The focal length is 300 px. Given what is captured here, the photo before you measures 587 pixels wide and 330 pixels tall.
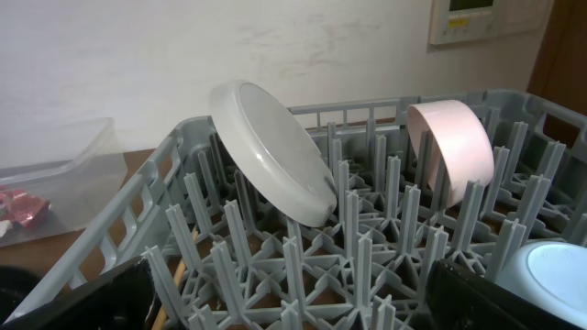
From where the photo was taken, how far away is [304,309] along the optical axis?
248 millimetres

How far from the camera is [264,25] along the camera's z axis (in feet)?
1.745

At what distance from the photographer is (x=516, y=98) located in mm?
418

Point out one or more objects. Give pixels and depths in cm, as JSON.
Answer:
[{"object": "plate", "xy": [274, 150], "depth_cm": 26.7}]

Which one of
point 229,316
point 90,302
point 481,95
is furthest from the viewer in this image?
point 481,95

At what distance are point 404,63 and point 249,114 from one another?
17.08 inches

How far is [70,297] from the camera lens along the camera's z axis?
0.212 ft

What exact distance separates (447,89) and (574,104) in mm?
202

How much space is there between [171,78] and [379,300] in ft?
1.700

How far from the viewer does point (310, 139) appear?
38.4cm

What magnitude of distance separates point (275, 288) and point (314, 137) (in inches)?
9.10

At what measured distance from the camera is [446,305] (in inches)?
3.36

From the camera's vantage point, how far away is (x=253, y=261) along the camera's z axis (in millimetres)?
303

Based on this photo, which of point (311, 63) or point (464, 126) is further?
point (311, 63)

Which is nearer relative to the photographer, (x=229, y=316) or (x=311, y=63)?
(x=229, y=316)

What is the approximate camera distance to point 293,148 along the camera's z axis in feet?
1.032

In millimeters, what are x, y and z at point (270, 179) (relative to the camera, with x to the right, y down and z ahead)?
(-17, 13, 250)

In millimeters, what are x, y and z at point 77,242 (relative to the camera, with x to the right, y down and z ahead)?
(-164, 60, 226)
